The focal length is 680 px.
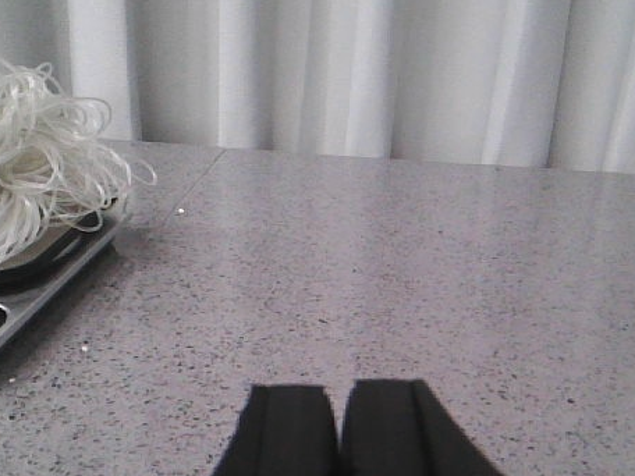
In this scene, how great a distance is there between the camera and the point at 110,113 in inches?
27.56

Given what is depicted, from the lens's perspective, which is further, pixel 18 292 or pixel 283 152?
pixel 283 152

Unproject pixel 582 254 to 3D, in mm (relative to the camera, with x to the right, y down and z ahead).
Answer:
(185, 11, 478)

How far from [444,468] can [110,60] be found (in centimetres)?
67.3

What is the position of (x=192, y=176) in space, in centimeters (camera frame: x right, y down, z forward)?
(-10.9, -5.4, 60.4)

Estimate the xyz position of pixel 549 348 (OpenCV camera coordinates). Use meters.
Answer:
(0.119, 0.057, 0.352)

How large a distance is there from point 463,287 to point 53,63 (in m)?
0.52

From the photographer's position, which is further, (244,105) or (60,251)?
(244,105)

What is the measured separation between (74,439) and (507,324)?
22.6 cm

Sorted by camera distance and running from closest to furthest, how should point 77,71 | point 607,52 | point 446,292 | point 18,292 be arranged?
1. point 18,292
2. point 446,292
3. point 607,52
4. point 77,71

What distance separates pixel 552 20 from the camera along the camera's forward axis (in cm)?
64.3

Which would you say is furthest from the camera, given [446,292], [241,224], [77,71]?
[77,71]

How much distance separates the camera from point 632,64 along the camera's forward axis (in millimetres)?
650

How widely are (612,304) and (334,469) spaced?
36.1 cm

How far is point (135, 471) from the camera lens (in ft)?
0.82

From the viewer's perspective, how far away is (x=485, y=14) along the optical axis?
25.68 inches

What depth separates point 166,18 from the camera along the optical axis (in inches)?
27.20

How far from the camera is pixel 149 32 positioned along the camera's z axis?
0.69 meters

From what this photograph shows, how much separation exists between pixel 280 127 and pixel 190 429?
1.565 ft

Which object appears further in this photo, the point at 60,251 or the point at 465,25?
the point at 465,25

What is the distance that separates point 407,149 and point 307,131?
0.10 m

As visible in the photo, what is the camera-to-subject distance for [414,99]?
69.0 centimetres

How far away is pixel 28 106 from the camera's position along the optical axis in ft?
1.18
